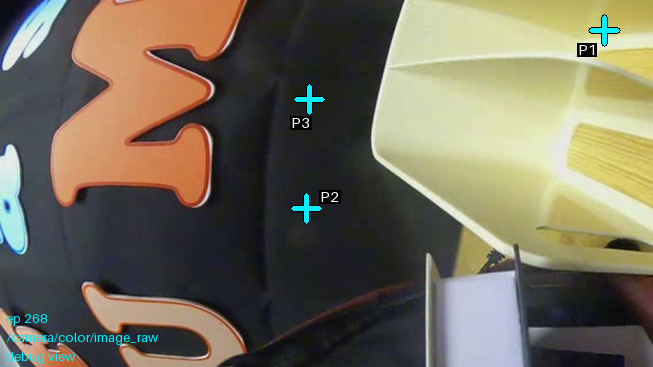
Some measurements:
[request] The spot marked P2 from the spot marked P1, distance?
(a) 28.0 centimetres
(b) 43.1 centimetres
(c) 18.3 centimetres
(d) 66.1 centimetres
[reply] b
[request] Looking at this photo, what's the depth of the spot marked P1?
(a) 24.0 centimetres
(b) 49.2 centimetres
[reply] a
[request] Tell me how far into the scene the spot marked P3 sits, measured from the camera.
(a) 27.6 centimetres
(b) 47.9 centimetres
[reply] b
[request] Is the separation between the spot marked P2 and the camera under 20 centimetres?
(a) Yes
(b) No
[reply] b
